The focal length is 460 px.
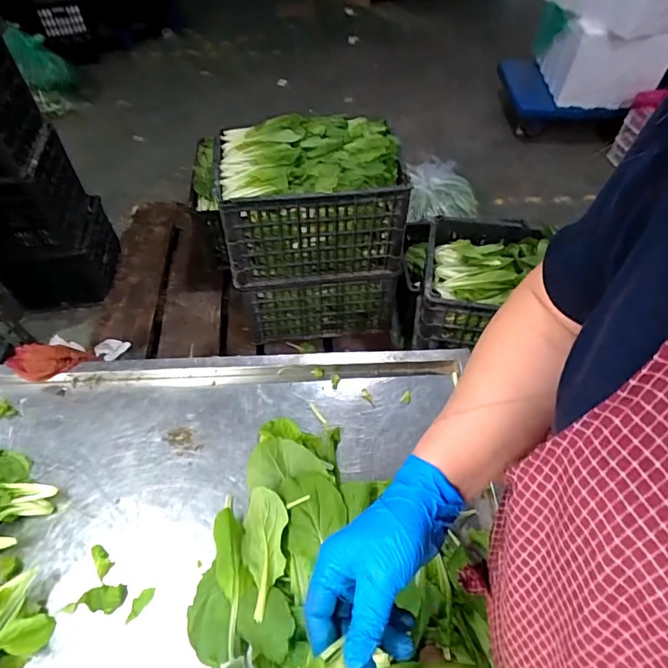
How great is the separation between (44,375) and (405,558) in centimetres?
53.7

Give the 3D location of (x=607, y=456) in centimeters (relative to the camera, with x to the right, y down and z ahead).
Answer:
(13.3, 6.0, 22.2)

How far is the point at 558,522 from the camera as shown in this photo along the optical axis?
25.4 cm

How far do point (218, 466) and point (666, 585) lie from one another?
0.462m

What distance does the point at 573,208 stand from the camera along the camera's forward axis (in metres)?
1.990

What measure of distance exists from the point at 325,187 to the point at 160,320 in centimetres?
79.5

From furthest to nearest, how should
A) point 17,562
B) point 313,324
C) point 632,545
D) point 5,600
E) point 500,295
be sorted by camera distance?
1. point 313,324
2. point 500,295
3. point 17,562
4. point 5,600
5. point 632,545

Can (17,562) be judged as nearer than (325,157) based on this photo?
Yes

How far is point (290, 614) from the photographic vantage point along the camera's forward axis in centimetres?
43.3

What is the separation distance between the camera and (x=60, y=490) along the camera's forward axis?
1.756 feet

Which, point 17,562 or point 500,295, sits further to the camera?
point 500,295

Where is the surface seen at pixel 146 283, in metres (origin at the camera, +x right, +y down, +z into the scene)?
(-0.682, -0.184, 1.660)

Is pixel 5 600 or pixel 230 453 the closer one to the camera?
pixel 5 600

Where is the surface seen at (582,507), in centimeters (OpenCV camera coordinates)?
(12.7, 8.9, 23.4)

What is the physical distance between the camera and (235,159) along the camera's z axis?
3.839ft

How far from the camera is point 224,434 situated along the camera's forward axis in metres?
0.585

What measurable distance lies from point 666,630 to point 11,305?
1678 mm

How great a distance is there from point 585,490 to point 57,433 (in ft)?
1.972

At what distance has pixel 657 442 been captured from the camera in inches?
8.04

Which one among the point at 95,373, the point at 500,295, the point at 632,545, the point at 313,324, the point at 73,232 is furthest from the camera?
the point at 73,232

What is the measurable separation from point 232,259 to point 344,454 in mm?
753

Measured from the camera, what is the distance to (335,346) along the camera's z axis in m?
1.495

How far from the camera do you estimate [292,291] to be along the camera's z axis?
1.304 metres
